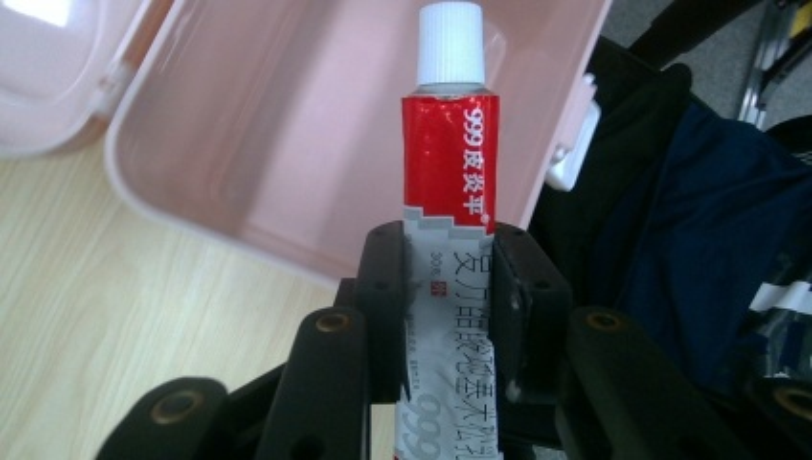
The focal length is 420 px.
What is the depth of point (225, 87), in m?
0.252
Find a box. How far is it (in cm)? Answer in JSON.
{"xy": [246, 104], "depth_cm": 26.9}
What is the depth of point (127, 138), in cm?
15.2
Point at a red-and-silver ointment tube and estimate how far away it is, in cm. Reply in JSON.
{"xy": [447, 416], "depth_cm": 9.7}
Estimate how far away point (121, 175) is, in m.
0.147
